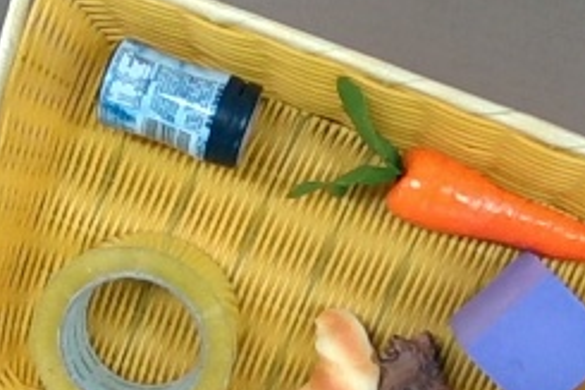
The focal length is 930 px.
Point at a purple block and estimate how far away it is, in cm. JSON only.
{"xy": [536, 338], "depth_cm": 48.4}
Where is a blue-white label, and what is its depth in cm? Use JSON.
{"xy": [158, 96], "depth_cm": 47.6}
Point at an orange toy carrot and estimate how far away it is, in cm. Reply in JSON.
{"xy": [445, 195], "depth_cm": 49.7}
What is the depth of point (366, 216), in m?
0.536
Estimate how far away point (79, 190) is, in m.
0.537
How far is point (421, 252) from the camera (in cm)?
54.0
